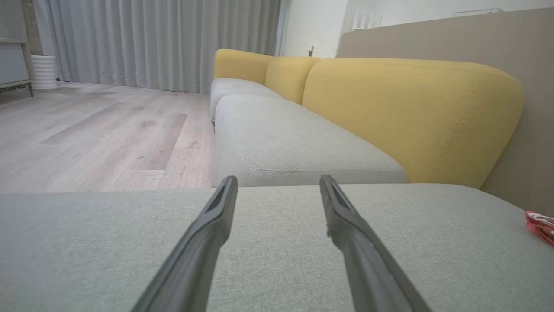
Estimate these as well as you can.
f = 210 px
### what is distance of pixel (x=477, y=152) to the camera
about 64 centimetres

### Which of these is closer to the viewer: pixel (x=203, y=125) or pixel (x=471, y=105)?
pixel (x=471, y=105)

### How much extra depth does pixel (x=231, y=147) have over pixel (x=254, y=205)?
about 34 centimetres

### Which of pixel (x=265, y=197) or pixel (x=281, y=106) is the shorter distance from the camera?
pixel (x=265, y=197)

